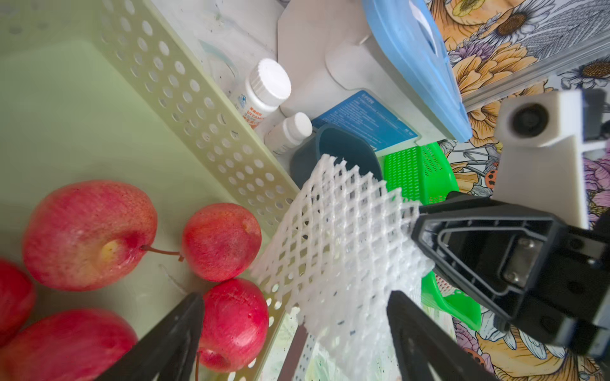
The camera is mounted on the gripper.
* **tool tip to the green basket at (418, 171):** 40.4 cm.
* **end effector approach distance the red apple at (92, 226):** 3.3 cm.
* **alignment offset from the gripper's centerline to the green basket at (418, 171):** Right 23.4 cm and down 7.9 cm.
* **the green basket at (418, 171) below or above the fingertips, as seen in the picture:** Above.
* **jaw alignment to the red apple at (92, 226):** Left 11.4 cm and up 1.5 cm.
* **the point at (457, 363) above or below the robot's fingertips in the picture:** Below.
